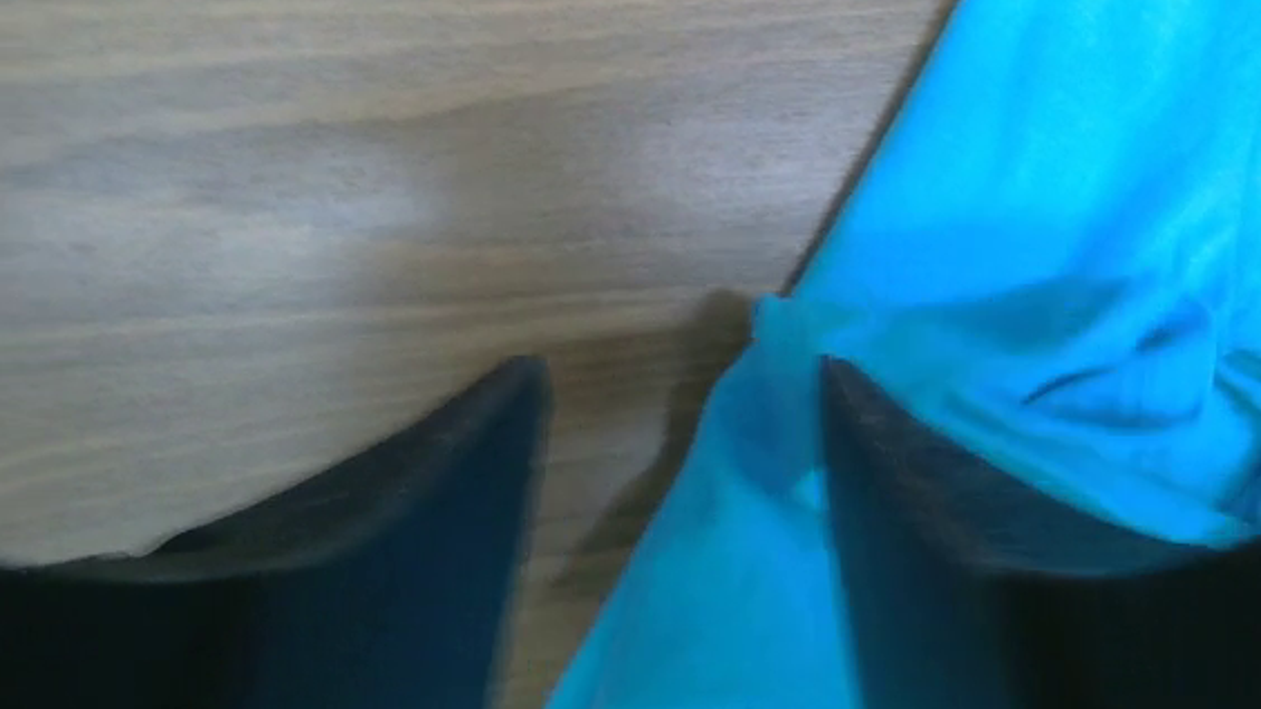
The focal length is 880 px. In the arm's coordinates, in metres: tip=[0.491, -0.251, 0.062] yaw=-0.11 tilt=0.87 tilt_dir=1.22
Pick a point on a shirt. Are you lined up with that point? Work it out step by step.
Shirt: at (1154, 65)
Spot straight below the gripper: (637, 345)
Gap right in the image ≈ 0.123 m
Gap up in the image ≈ 0.062 m
Image right, in the arm's axes = (cos(yaw), sin(yaw)) = (cos(-0.11), sin(-0.11)) = (0.994, -0.110)
Image up, in the arm's axes = (-sin(yaw), cos(yaw)) = (0.110, 0.994)
Move = gap right × image right + gap up × image up = 0.123 × (0.994, -0.110) + 0.062 × (0.110, 0.994) = (0.129, 0.048) m
New position = tip + move = (0.491, -0.251) + (0.129, 0.048) = (0.620, -0.203) m
Length of the move = √(0.129² + 0.048²) = 0.138 m
Lined up (within 0.02 m)? 0.138 ≥ 0.02, so no
